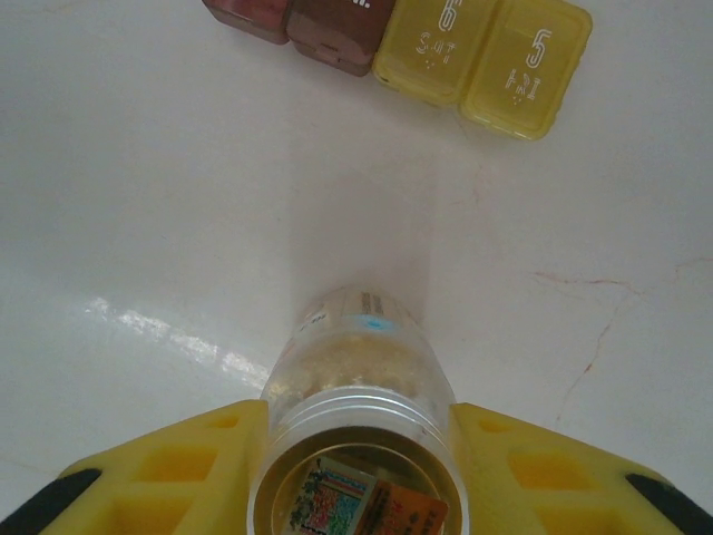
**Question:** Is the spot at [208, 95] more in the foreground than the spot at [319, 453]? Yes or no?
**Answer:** no

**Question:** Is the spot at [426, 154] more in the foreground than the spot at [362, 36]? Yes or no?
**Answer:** no

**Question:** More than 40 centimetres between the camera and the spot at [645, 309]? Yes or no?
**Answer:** no

